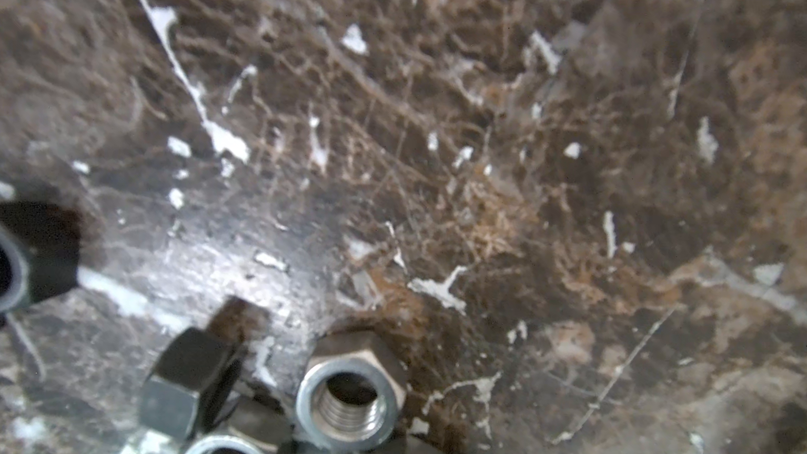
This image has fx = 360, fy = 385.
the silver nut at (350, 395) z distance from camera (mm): 93
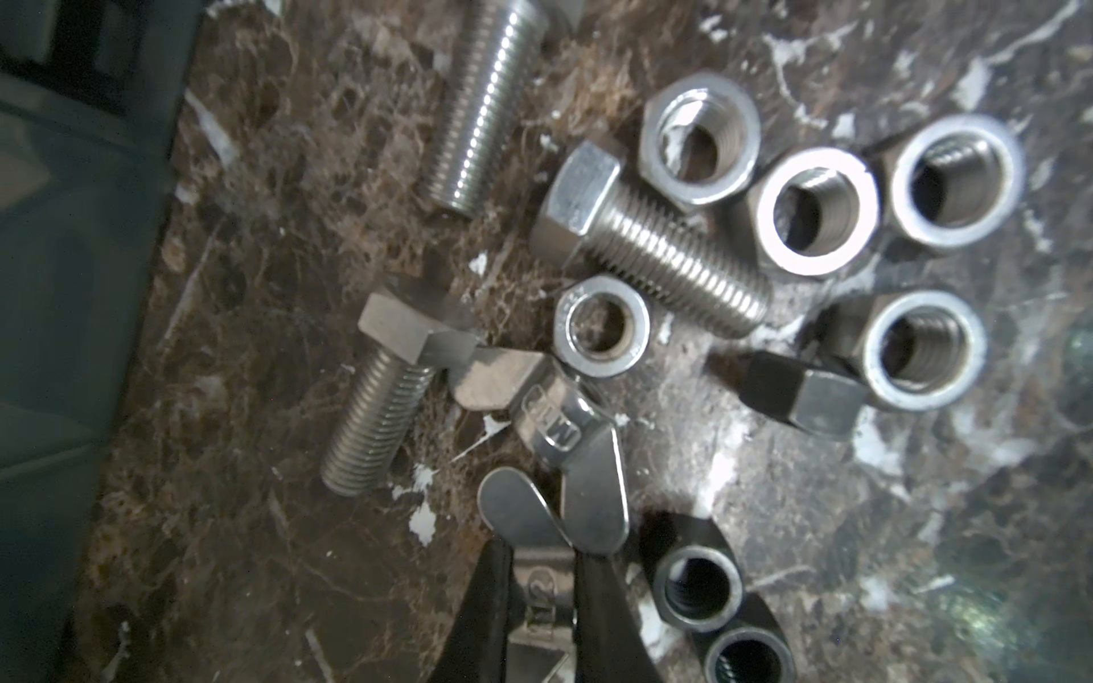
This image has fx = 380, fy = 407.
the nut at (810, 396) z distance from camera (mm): 72
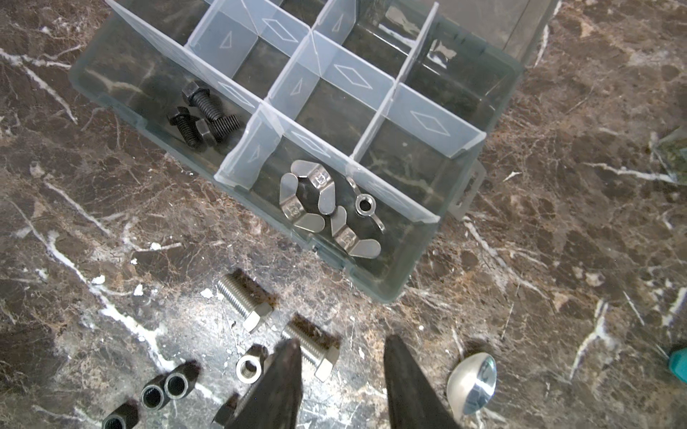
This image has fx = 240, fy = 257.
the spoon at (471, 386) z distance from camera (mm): 191
